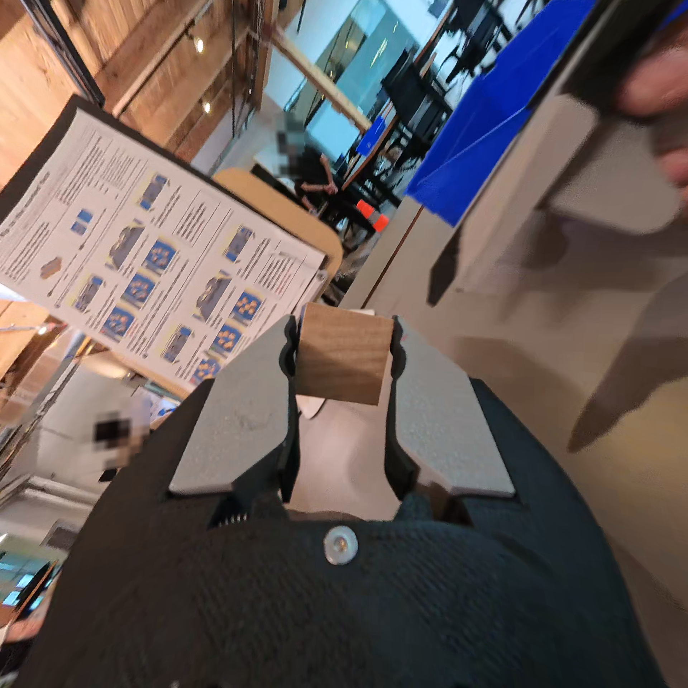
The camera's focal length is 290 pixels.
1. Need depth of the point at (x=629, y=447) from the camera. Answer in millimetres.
150
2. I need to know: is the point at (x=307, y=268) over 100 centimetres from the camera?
No
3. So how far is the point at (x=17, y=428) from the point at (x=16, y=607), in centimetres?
229.9
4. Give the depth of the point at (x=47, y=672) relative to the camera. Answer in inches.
1.6
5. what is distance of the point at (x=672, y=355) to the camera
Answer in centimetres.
15.6
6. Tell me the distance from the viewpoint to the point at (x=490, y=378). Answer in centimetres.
24.3
